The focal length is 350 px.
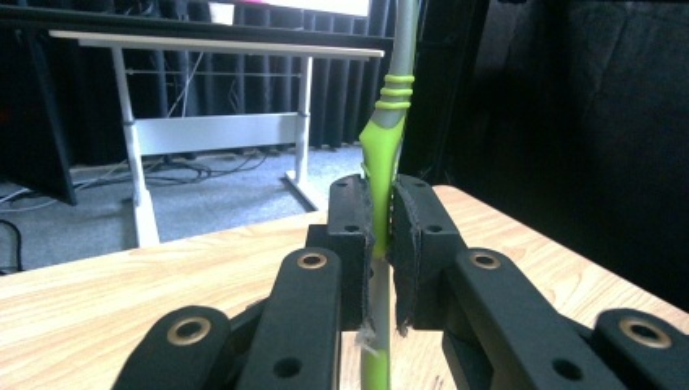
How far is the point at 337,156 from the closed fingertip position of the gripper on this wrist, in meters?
2.20

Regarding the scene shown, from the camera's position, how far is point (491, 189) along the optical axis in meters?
1.45

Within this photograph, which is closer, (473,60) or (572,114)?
(572,114)

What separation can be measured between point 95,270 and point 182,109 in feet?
5.25

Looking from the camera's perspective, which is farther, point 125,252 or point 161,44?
point 161,44

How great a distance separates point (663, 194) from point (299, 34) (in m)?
1.11

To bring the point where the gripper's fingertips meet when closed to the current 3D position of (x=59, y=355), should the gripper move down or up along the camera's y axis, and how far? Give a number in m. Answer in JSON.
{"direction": "down", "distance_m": 0.107}

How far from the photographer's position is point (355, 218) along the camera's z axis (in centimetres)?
8.4

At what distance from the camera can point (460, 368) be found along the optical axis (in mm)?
69

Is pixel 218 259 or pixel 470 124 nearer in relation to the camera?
pixel 218 259

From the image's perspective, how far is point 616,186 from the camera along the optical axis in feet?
3.48

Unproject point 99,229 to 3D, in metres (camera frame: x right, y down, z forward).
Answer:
(-0.950, 0.134, 1.361)

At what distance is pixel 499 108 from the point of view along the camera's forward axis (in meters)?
1.36

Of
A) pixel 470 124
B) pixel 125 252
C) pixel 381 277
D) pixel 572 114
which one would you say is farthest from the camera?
pixel 470 124

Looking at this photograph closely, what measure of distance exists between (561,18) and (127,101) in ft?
5.06

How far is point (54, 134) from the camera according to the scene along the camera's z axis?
118.8 centimetres

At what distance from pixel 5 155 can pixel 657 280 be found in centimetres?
221.9

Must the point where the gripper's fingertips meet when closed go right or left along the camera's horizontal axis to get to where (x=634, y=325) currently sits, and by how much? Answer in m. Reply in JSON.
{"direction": "right", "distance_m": 0.038}

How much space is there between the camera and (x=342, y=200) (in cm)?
9.3

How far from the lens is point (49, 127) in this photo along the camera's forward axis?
3.878 feet

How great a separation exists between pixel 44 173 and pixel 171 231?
1.567 ft

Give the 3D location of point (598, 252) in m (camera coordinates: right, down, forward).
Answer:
(0.815, 0.184, 1.122)

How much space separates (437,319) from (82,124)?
209.2 centimetres

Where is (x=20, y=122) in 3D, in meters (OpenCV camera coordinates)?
(-1.129, -0.254, 1.220)

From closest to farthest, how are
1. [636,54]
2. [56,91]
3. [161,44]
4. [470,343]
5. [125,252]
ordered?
[470,343]
[125,252]
[161,44]
[636,54]
[56,91]

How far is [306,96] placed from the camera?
62.82 inches

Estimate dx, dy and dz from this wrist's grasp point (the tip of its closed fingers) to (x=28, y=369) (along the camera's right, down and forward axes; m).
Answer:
(-0.226, 0.112, 0.128)
